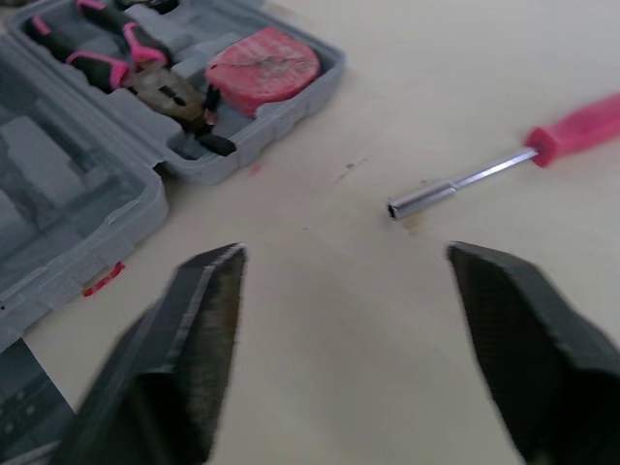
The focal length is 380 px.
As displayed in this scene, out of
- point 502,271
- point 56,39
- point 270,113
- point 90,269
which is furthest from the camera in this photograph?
point 56,39

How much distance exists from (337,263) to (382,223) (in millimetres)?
31

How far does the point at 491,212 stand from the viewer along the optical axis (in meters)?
0.183

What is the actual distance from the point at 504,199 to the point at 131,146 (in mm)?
186

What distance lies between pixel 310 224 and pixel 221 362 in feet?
0.374

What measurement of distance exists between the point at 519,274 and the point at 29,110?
0.260 metres

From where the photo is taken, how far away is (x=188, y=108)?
20.4cm

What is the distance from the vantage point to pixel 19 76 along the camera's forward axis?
0.722 feet

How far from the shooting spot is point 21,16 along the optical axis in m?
0.251

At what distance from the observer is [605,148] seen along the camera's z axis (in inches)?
8.10

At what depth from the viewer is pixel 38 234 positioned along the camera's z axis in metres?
0.176

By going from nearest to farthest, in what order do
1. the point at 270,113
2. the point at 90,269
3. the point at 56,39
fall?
the point at 90,269 → the point at 270,113 → the point at 56,39

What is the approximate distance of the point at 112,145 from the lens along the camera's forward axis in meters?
0.185

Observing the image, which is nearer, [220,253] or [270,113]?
[220,253]

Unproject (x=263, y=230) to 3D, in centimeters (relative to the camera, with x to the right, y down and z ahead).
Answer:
(-2.3, -0.2, 18.0)

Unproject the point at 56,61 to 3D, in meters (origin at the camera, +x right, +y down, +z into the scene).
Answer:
(-0.156, -0.105, 0.230)

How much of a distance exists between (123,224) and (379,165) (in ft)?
0.414

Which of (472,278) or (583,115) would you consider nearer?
(472,278)

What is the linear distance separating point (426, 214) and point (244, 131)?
0.099 m

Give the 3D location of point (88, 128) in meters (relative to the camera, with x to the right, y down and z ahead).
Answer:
(-0.113, -0.053, 0.191)

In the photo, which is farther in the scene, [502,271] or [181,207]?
[181,207]

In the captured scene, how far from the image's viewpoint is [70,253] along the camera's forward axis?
151mm

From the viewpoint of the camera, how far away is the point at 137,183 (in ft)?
0.581
